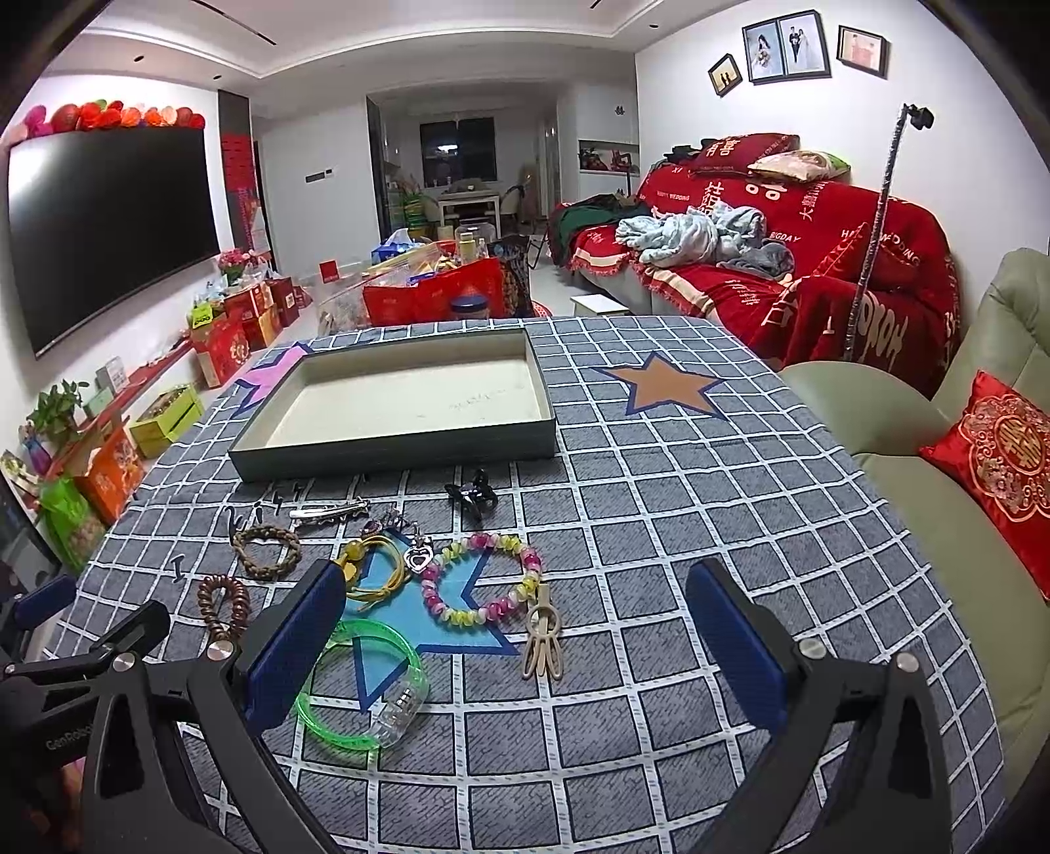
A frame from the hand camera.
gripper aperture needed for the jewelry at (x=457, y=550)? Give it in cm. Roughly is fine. About 7cm.
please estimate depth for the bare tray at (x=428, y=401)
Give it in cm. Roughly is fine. About 40cm.
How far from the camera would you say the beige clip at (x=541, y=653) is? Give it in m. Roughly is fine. About 0.19m.
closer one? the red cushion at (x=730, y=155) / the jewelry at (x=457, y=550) The jewelry.
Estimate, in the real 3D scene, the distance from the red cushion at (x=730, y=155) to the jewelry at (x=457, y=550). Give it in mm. About 2307mm.
